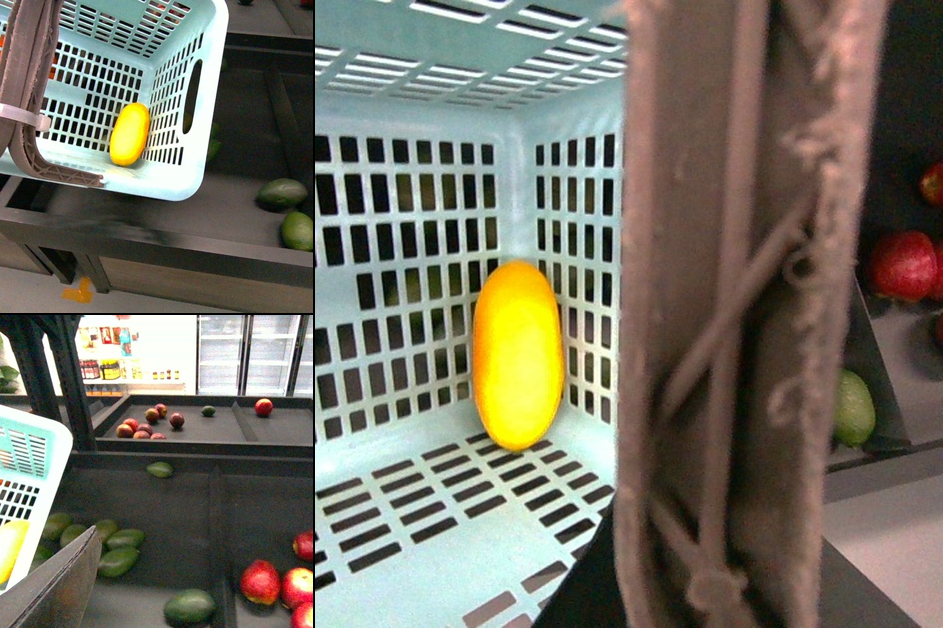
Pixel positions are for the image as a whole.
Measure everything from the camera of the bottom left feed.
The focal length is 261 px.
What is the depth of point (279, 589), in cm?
50.6
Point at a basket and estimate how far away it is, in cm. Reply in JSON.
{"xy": [30, 465], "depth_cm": 48.6}
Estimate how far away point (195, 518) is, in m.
0.76
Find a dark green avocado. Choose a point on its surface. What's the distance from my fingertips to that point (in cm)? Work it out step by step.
Where the fingertips would meet: pixel (200, 533), depth ≈ 10.0 cm
Dark green avocado: pixel (189, 606), depth ≈ 47.7 cm
Forward = object depth - fingertip depth = 47.7 - 10.0 = 37.7 cm
Right of the fingertips ≈ 0.9 cm
Down from the fingertips ≈ 22.1 cm
Total distance = sqrt(forward^2 + right^2 + down^2) = sqrt(37.7^2 + 0.9^2 + 22.1^2) = 43.7 cm
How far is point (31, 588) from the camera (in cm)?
6.7
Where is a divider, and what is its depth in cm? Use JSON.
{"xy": [216, 531], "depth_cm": 68.5}
